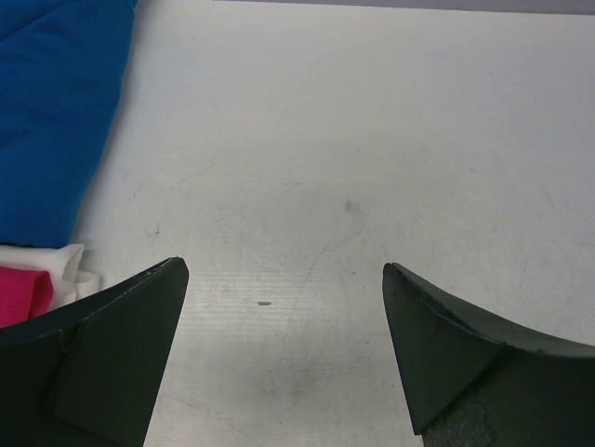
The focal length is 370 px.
Is it the case that the surface at (x=457, y=367) is closer to the camera than the surface at (x=163, y=88)?
Yes
How much farther from the viewer is the surface at (x=101, y=196) than the surface at (x=525, y=351)?
29.6 cm
Which is closer to where the photo was taken from, the surface at (x=36, y=118) or the surface at (x=125, y=80)?
The surface at (x=36, y=118)
How far off is the surface at (x=468, y=307) from whoever took this picture?
9.6 cm
